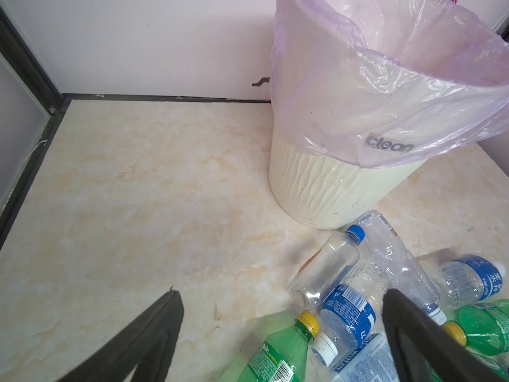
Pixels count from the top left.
Could the gripper sweep through the whole right half of the photo and hit the green bottle at pixel (498,327)? -> Yes.
Measured horizontally, which is nearer the right border of the photo: the green bottle at pixel (498,327) or the yellow cap at pixel (307,319)? -> The green bottle.
